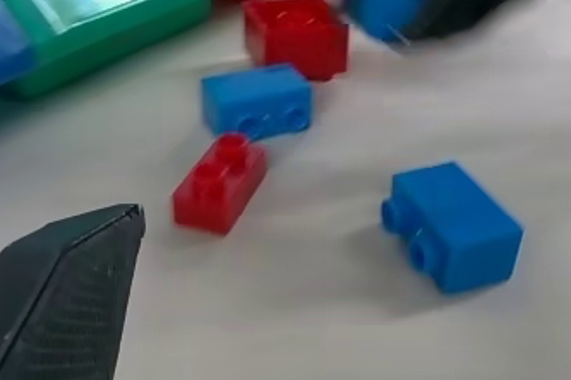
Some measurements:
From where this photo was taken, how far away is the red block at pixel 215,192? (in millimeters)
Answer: 182 mm
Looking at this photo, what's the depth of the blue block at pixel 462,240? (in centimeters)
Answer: 16.0 cm
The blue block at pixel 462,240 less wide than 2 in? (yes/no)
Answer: yes
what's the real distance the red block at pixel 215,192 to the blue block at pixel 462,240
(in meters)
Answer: 0.066 m
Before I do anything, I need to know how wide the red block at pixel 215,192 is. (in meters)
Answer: 0.017 m
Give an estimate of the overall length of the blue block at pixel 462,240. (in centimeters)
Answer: 3.9 cm
